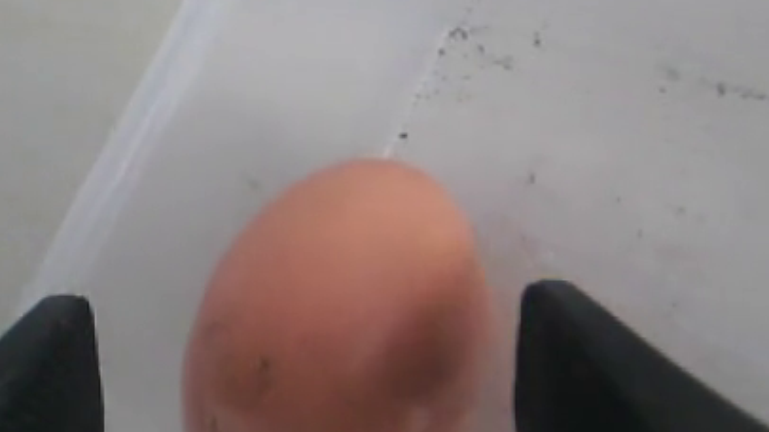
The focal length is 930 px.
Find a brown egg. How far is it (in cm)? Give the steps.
Pixel: (339, 347)
Edge pixels: (201, 309), (474, 400)
Span in the image = √((474 - 201)² + (400 - 309)²) = 288 px
Actual span ≈ 4.2 cm
Depth = focal length × actual span / span in the image = 930 × 4.2 / 288 = 13.6 cm
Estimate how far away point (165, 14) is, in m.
0.238
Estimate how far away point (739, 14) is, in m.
0.160
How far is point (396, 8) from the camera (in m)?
0.198
